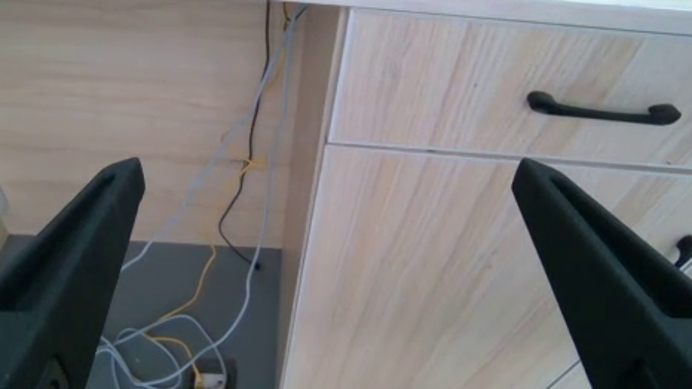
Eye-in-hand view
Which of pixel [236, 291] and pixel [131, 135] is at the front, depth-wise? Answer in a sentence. Pixel [131, 135] is the nearer one.
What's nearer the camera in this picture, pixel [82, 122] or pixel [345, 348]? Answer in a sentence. I'd say pixel [345, 348].
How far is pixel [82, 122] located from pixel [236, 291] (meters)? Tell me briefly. Roughly 0.525 meters in a straight line.
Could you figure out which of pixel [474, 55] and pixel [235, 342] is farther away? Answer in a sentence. The more distant is pixel [235, 342].
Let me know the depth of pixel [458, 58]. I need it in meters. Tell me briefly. Roughly 0.393 meters.
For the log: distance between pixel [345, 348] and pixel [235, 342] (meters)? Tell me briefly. Around 0.490 meters, point to point.
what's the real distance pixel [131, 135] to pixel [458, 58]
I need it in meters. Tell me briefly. roughly 0.833 meters
